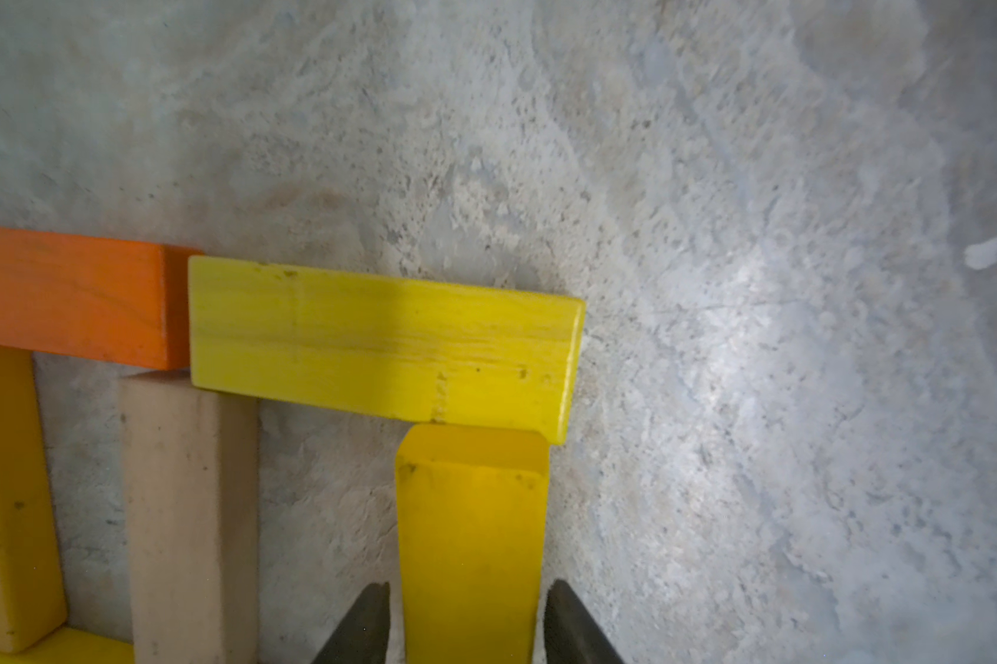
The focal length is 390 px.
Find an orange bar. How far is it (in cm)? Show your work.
Position in the image: (42, 299)
Edges: (48, 352), (60, 234)
Apparent size = sqrt((60 - 48)^2 + (352 - 234)^2) = 119 px
Physical size: about 2.7 cm
Depth = focal length * physical size / apparent size = 390 * 2.7 / 119 = 8.8 cm
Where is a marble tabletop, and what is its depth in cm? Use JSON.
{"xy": [777, 367], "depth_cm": 8.7}
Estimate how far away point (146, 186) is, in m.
0.099
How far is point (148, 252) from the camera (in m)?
0.088
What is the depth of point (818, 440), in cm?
8.8
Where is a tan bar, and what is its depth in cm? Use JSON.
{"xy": [192, 531], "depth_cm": 9.8}
